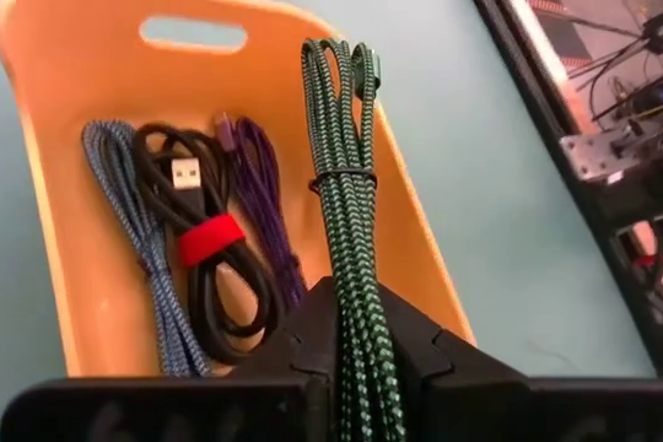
- approx. length of the red strap seen at (208,238): 3 cm
- the red strap seen at (208,238) depth: 18 cm
- the bin seen at (87,71) camera distance: 17 cm
